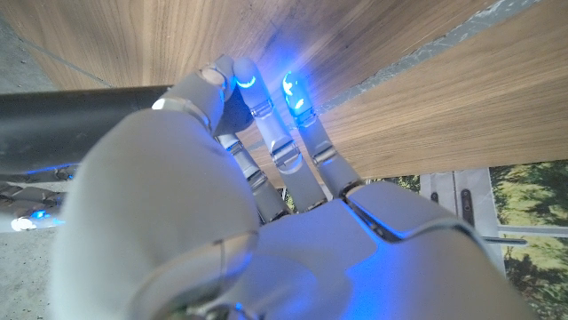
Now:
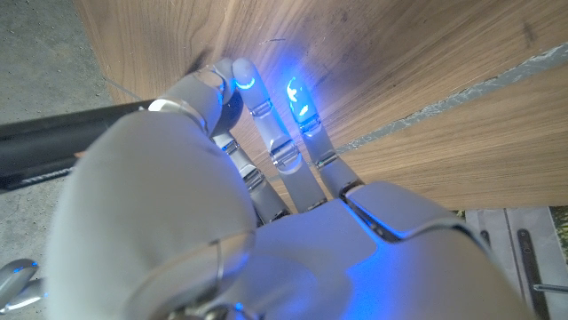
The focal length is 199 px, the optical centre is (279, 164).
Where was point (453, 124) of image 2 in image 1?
[406, 89]
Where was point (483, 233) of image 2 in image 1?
[433, 195]
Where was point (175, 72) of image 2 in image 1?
[105, 31]
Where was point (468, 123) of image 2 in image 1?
[419, 87]
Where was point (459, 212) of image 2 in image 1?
[415, 177]
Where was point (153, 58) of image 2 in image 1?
[72, 11]
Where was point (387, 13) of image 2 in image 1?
out of view
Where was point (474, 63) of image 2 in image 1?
[423, 19]
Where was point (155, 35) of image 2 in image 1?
out of view
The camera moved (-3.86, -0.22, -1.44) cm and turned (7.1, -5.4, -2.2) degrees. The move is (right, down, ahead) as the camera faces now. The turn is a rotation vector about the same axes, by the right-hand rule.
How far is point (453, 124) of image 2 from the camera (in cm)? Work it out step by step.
Match in image 1: (406, 89)
Lens distortion: small, but non-square pixels can throw off triangulation
Estimated depth: about 25.5 cm
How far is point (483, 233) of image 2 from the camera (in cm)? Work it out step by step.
Match in image 1: (433, 195)
Lens distortion: small, but non-square pixels can throw off triangulation
Estimated depth: about 36.0 cm
